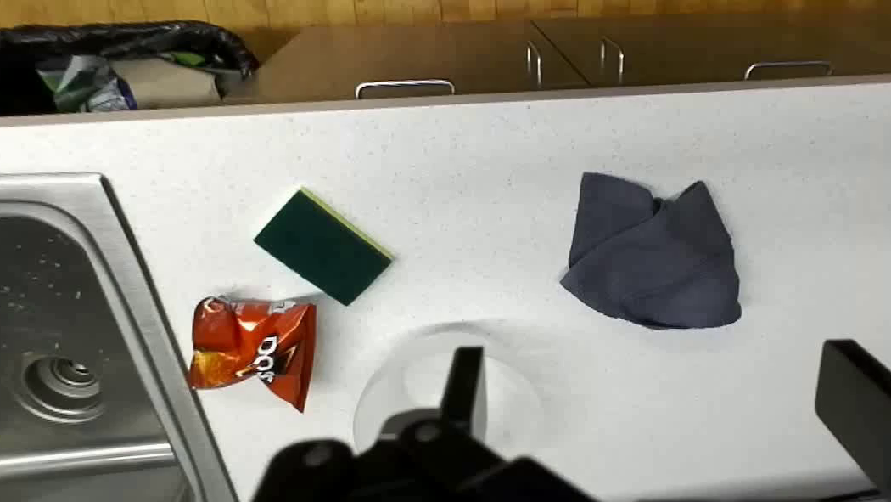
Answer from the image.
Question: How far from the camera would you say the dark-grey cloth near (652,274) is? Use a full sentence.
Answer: The dark-grey cloth near (652,274) appears at a camera distance of 64.0 centimeters.

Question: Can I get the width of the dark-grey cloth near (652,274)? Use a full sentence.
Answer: In reality, the dark-grey cloth near (652,274) is 16.8 centimeters wide.

